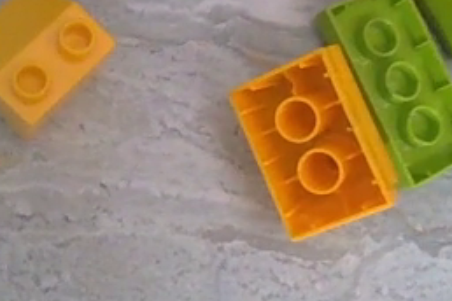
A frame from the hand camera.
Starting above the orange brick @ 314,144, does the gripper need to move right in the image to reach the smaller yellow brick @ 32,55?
No.
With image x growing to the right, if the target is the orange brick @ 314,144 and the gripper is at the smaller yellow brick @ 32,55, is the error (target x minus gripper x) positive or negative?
Positive.
